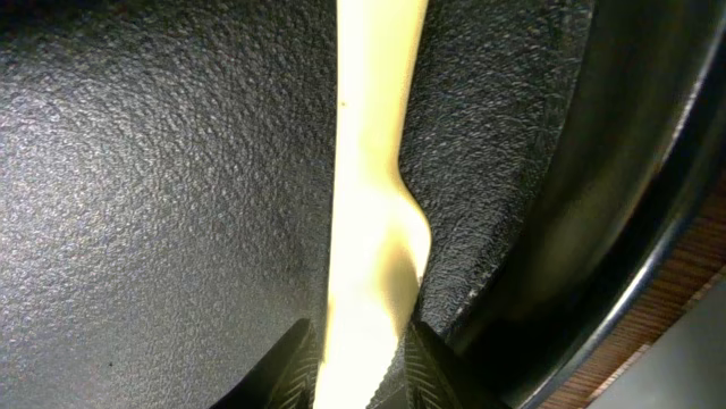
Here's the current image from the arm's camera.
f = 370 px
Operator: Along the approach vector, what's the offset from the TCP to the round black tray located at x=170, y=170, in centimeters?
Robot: 0.8 cm
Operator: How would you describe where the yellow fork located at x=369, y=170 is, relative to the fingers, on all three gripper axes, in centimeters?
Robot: Right by 0.2 cm, then up by 4.6 cm, then forward by 0.0 cm
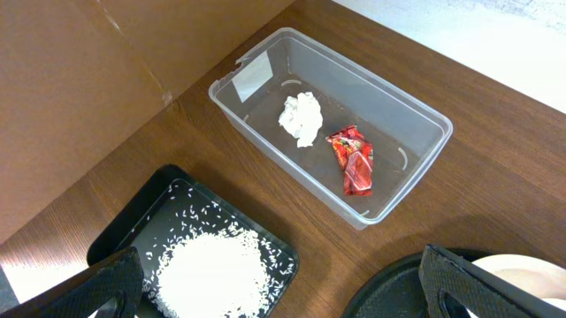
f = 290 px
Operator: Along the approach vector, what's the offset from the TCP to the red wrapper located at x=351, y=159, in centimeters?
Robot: 32.2 cm
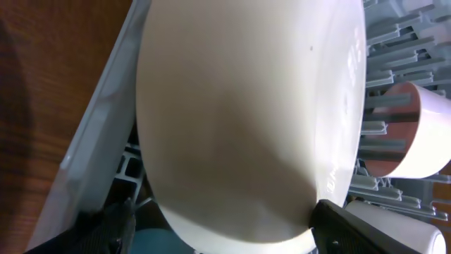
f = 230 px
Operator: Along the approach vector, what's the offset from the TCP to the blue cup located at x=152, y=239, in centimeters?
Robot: 4.2 cm
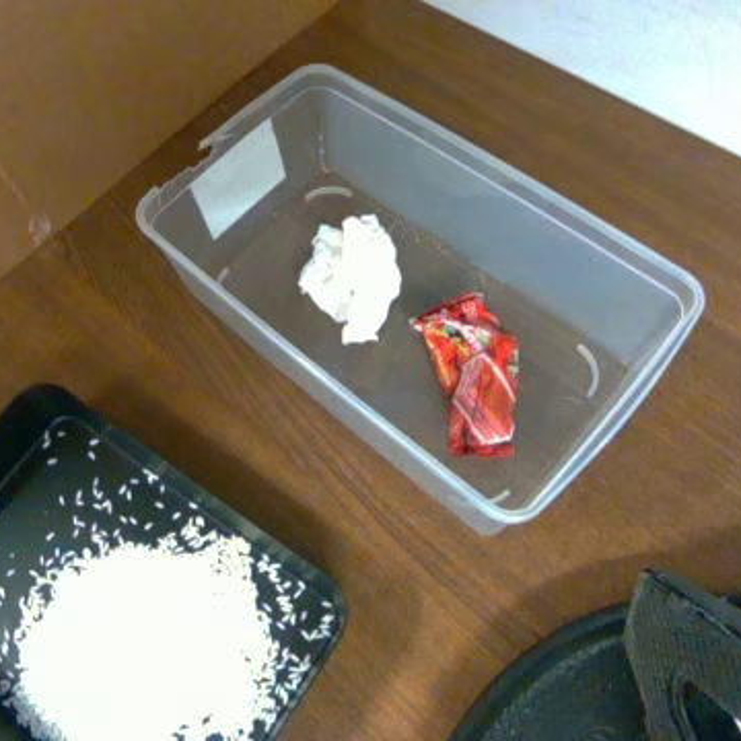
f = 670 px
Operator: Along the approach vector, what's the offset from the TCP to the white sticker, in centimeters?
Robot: 44.2 cm
